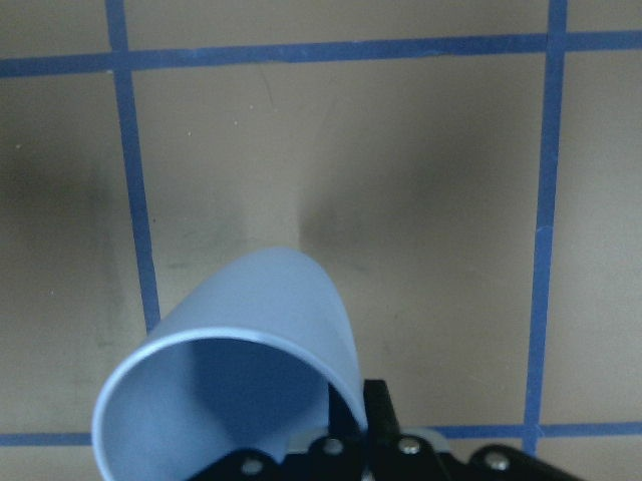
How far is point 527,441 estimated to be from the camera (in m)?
0.30

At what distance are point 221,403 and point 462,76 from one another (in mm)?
206

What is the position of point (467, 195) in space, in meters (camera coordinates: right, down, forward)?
(0.083, -0.026, 0.269)

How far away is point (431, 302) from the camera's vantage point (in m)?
0.28

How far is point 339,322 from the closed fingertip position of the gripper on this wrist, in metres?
0.03

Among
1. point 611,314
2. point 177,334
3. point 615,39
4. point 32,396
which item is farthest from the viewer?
point 32,396

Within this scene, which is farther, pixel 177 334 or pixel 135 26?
pixel 135 26

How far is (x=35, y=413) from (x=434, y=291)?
0.900ft

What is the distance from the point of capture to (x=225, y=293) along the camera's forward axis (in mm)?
153

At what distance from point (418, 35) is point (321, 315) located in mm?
172

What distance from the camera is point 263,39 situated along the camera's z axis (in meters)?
0.25

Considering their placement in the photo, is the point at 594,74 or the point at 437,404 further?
the point at 437,404

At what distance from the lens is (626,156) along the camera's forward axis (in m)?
0.26

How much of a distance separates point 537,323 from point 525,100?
0.13 metres

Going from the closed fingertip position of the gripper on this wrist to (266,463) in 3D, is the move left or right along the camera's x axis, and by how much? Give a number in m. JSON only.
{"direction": "left", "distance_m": 0.025}

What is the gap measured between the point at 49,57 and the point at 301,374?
0.22m

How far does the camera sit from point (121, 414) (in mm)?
147

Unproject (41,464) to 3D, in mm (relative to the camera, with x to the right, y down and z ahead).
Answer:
(-194, 154, 319)

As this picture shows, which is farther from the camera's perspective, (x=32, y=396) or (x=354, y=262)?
(x=32, y=396)

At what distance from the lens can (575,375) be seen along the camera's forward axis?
0.962 ft

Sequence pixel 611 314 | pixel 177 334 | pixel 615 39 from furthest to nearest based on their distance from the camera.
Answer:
1. pixel 611 314
2. pixel 615 39
3. pixel 177 334

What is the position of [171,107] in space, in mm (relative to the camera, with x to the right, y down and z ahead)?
(-85, -75, 262)

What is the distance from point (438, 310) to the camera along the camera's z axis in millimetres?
286

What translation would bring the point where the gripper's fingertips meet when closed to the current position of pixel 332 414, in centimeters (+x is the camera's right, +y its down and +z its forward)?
(-0.9, -0.8, -2.6)

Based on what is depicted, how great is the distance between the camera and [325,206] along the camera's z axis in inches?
10.73

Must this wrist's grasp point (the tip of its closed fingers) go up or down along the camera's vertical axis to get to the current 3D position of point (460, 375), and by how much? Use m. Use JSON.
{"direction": "down", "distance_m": 0.028}

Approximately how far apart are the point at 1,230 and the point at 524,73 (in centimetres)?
31.7
